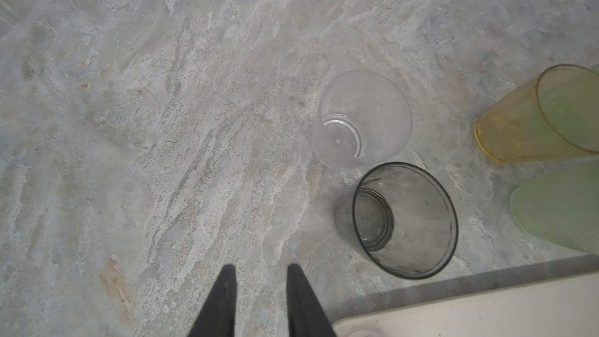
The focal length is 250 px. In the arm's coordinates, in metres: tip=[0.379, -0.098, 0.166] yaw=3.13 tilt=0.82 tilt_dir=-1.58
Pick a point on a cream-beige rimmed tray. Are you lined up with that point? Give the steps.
Cream-beige rimmed tray: at (555, 324)
Spot straight below the gripper: (262, 249)
Gap right in the image ≈ 0.262 m
Gap up in the image ≈ -0.060 m
Image right, in the arm's axes = (cos(yaw), sin(yaw)) = (cos(3.13), sin(3.13)) = (-1.000, 0.012)
Image up, in the arm's axes = (-sin(yaw), cos(yaw)) = (-0.012, -1.000)
Move = gap right × image right + gap up × image up = 0.262 × (-1.000, 0.012) + (-0.060) × (-0.012, -1.000) = (-0.261, 0.063) m
Target = tip + move = (0.379, -0.098) + (-0.261, 0.063) = (0.118, -0.035) m
Length of the move = √((-0.261)² + 0.063²) = 0.268 m
Lined up (within 0.02 m)? 0.268 ≥ 0.02, so no
